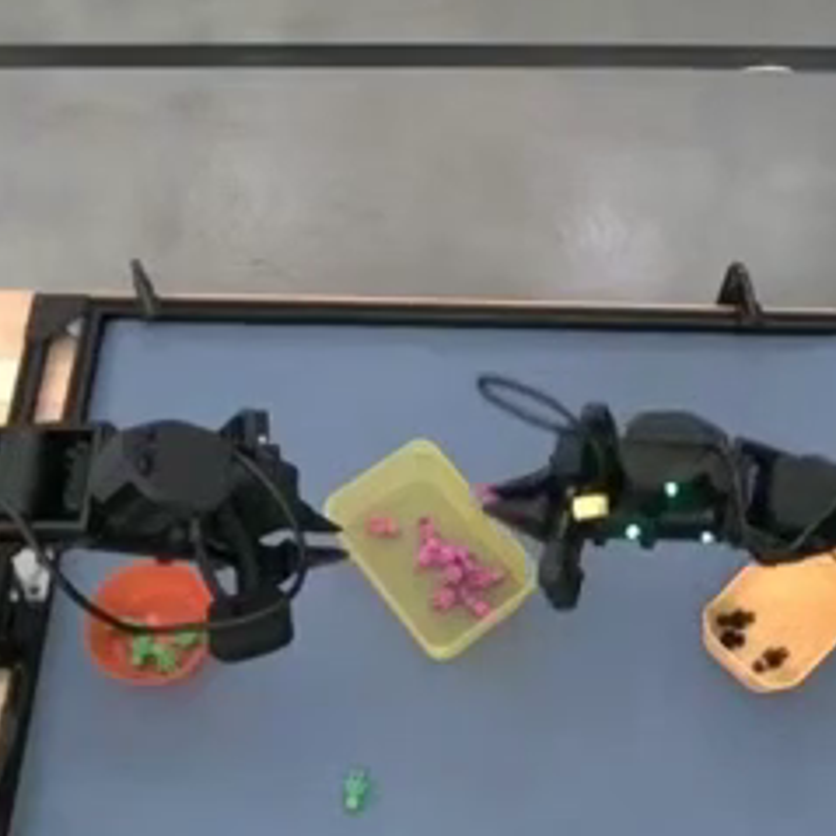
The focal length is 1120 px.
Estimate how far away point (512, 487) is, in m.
0.952
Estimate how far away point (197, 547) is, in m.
0.784
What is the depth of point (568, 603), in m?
0.880
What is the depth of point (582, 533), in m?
0.908
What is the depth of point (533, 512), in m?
0.916
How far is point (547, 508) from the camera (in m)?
0.907
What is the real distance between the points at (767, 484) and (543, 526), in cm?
17.8
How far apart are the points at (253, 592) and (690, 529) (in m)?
0.336
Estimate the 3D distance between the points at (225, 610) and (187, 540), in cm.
6.5
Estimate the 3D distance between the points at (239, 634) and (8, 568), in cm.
29.0
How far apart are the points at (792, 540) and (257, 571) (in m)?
0.395
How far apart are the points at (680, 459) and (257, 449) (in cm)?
29.8
